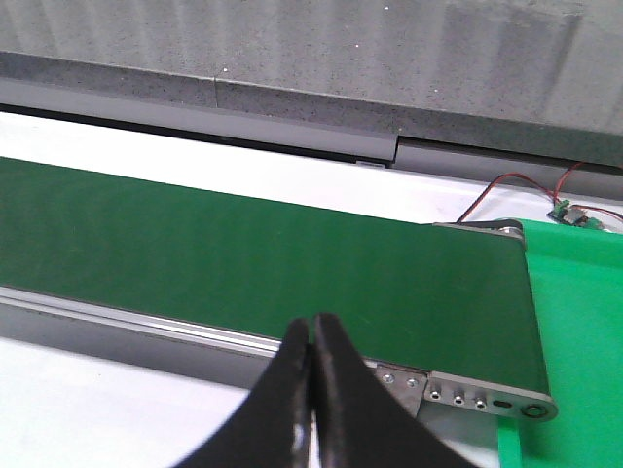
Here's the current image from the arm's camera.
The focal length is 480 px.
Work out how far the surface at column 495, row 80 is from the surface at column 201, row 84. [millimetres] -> 339 mm
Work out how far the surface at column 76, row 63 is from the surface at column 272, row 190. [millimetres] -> 275 mm
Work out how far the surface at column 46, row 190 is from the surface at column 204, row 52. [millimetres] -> 264 mm
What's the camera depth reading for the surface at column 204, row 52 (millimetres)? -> 589 mm
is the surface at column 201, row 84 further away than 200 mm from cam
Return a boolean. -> True
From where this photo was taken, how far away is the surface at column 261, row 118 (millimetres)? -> 570 mm
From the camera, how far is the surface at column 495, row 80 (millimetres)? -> 557 mm
